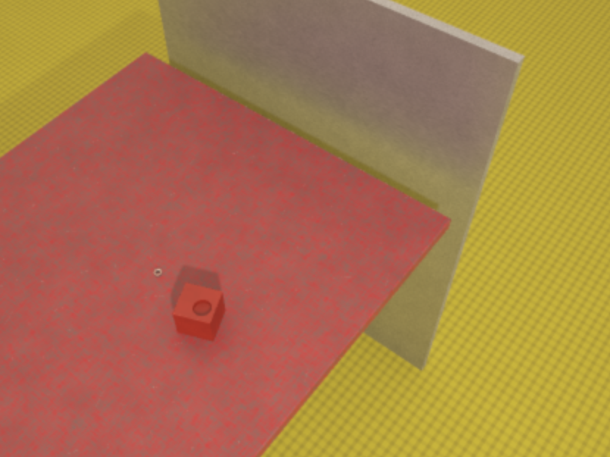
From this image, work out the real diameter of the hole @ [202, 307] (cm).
3.0
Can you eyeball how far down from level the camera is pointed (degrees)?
53
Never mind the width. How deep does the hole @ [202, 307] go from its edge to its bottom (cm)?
1.0
